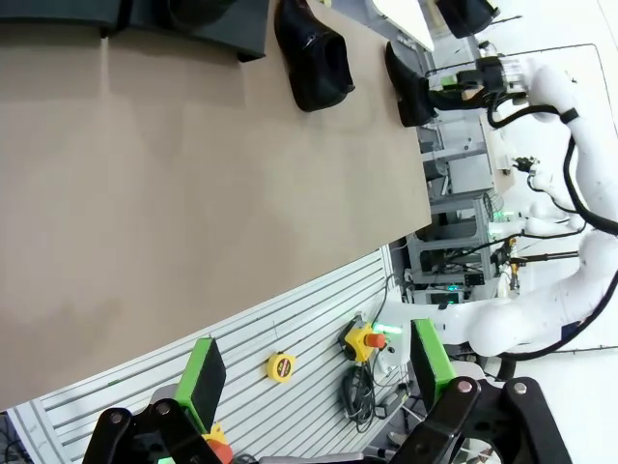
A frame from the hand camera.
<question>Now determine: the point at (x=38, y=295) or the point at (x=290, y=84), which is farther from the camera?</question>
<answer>That would be the point at (x=290, y=84).</answer>
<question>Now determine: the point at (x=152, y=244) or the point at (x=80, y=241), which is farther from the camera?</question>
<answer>That would be the point at (x=152, y=244).</answer>
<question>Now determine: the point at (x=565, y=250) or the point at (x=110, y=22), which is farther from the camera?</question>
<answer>That would be the point at (x=565, y=250).</answer>
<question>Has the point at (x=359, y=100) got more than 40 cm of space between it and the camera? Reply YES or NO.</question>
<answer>YES</answer>
